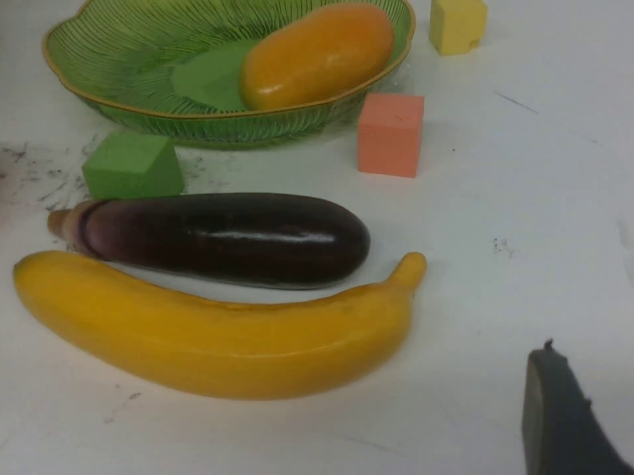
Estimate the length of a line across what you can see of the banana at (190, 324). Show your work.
True span ≈ 15.7 cm
Opposite edges: (43, 324), (409, 326)
Span in pixels = √((409 - 43)² + (326 - 324)²) = 366 px
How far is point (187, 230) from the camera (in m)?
0.27
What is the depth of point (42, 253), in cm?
27.2
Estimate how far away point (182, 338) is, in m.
0.23
